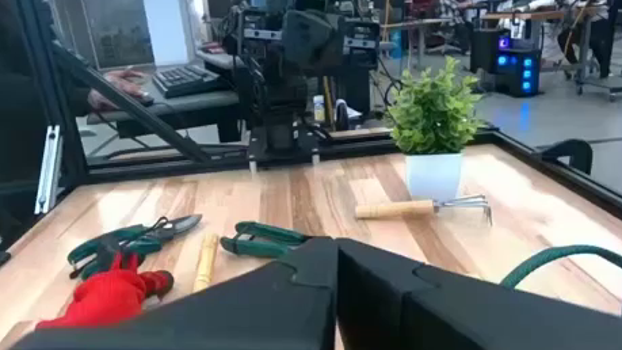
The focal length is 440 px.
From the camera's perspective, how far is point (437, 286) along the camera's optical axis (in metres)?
0.068

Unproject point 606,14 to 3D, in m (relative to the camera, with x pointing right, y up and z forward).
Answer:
(2.766, 1.506, 4.240)

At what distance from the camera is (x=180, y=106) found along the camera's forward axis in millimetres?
1017

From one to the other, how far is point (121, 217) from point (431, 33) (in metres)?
4.878

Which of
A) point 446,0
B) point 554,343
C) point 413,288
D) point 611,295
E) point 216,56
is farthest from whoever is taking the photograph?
point 446,0

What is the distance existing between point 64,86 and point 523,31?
4.983 meters

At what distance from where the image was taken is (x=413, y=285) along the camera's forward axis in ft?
0.228

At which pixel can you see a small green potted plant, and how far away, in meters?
(435, 113), 0.516 meters

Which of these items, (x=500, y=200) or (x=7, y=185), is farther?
(x=7, y=185)

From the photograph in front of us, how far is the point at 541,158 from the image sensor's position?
640 millimetres

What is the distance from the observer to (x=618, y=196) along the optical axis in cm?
51.6

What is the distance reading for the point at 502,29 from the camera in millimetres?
4710

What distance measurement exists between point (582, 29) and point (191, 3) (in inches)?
150.81

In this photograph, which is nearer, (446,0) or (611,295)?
(611,295)

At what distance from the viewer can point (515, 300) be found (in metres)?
0.062

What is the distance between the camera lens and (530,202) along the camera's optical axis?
0.550 metres

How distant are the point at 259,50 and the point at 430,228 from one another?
299mm

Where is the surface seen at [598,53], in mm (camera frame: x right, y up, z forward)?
(2857, 1208, 4496)
